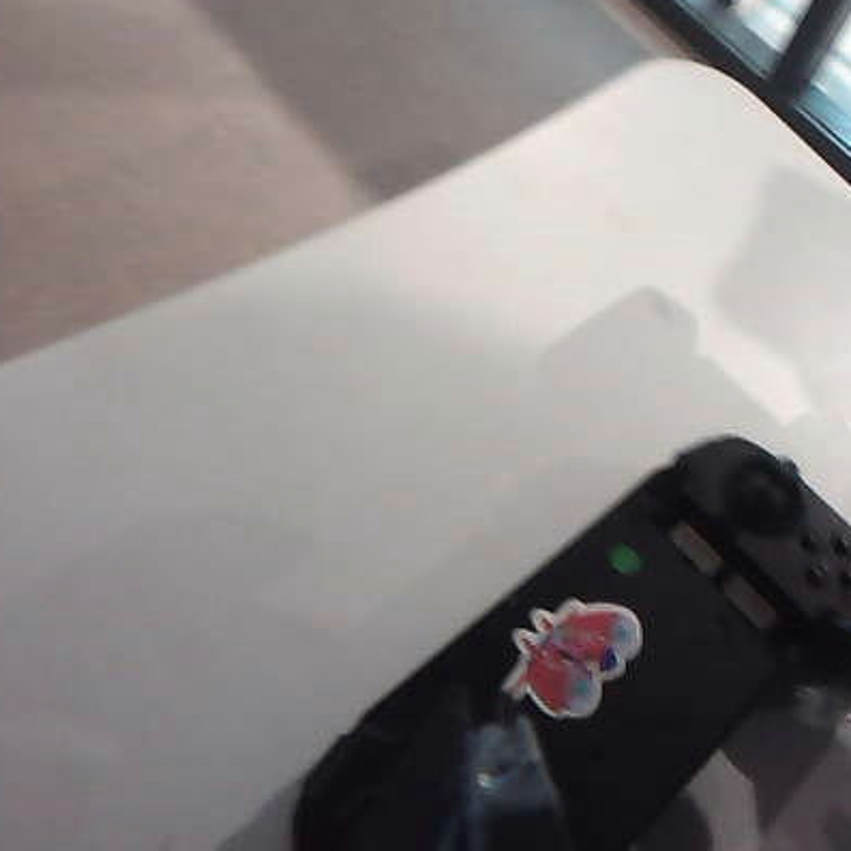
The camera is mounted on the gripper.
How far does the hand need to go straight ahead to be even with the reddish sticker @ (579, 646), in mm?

165 mm

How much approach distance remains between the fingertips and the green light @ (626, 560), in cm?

19.6 cm

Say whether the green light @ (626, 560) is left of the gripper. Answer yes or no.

no

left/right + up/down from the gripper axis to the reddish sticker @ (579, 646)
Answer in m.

right: 0.010 m, then down: 0.163 m

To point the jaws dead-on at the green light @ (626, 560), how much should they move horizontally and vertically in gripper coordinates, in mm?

right: 27 mm, then down: 153 mm

